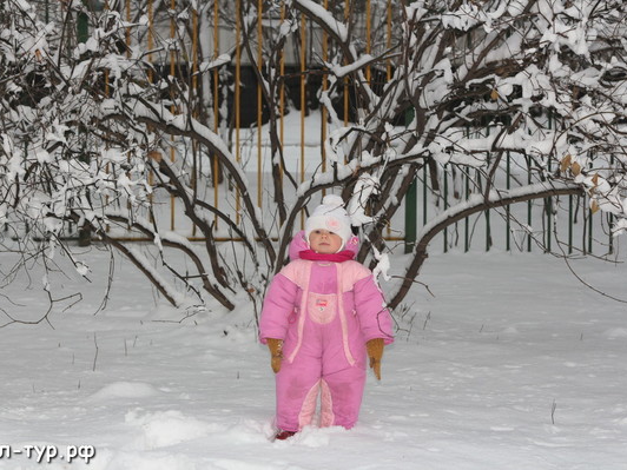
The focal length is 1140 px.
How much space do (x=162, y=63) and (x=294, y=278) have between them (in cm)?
250

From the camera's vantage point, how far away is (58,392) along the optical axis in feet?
15.6

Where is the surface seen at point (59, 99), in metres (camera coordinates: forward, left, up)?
(5.41, 1.21, 0.64)

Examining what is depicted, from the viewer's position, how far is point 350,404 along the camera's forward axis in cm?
415

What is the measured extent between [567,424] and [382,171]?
1.56 m

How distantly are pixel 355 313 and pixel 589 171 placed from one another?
1.41 metres

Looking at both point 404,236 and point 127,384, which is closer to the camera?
point 127,384

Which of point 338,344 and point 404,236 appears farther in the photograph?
point 404,236

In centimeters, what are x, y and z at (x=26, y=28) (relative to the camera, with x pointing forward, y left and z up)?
(538, 135, 97)

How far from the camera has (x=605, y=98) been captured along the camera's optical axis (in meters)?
5.18

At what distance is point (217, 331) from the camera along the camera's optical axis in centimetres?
600

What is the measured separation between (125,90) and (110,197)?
56 centimetres

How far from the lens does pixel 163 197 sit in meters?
10.7

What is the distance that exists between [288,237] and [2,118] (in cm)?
157

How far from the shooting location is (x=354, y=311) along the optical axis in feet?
13.7

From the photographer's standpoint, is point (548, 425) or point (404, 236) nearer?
point (548, 425)

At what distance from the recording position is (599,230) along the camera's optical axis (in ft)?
32.9

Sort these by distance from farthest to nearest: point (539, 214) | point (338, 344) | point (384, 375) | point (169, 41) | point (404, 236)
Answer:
point (539, 214) → point (404, 236) → point (169, 41) → point (384, 375) → point (338, 344)

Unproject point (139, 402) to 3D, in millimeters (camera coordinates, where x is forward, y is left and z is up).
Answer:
(4560, 695, -669)

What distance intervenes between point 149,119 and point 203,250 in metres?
2.86

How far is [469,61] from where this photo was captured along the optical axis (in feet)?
21.3

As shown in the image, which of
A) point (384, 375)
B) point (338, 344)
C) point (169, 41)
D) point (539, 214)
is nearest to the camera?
point (338, 344)

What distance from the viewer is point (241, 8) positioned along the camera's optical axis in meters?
5.63
